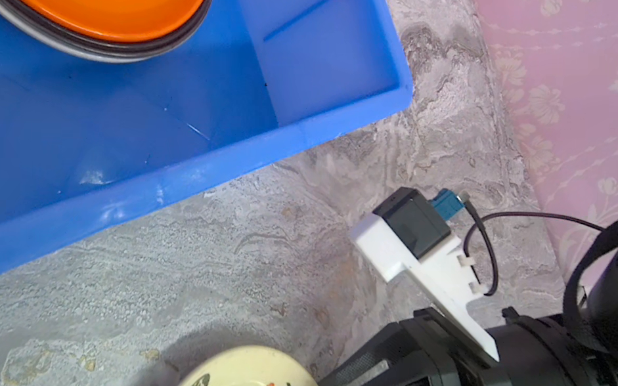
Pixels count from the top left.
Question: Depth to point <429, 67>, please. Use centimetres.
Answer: 52.2 centimetres

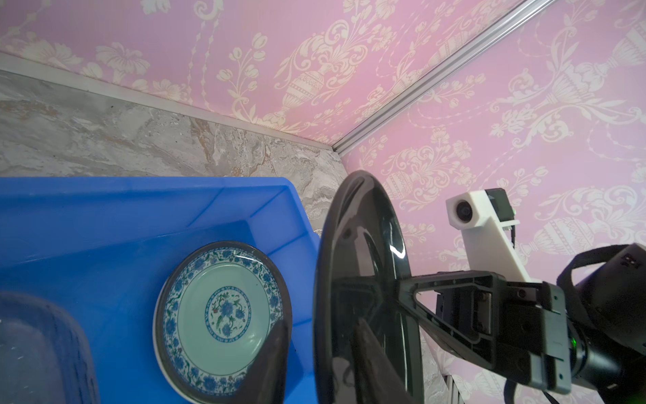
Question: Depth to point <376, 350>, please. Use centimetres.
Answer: 7.5 centimetres

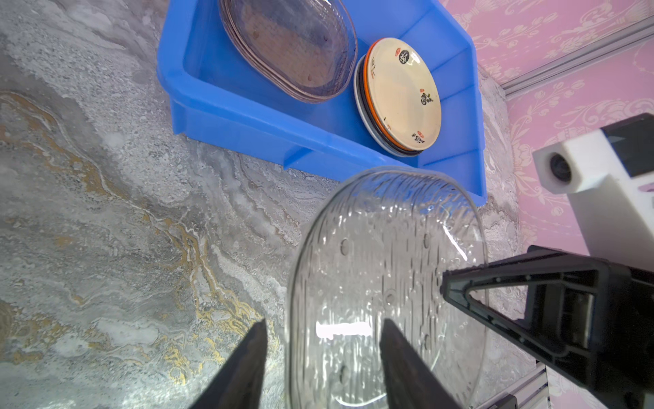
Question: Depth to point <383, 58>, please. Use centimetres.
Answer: 31.7 centimetres

